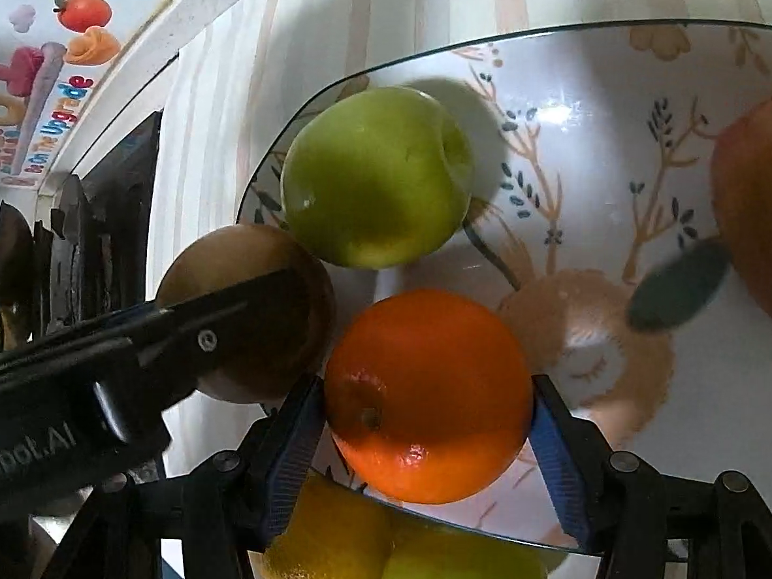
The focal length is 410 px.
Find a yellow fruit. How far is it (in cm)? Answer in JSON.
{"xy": [328, 558], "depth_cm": 11.7}
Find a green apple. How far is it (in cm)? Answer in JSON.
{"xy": [376, 177], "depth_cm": 10.0}
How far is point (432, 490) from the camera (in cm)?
9.3
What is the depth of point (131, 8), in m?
0.22
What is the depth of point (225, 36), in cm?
24.2
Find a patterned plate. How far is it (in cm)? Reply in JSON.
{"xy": [590, 127], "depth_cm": 11.6}
